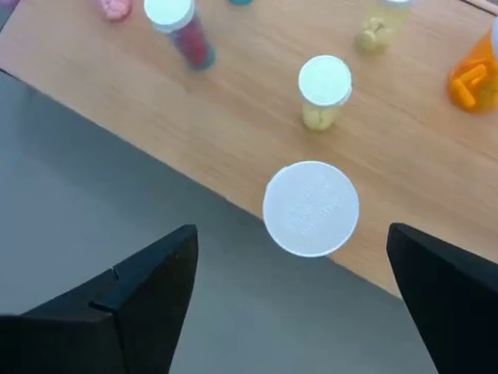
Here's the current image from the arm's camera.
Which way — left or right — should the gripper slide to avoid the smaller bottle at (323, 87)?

left

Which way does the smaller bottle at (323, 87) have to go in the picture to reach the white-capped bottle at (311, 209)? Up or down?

down

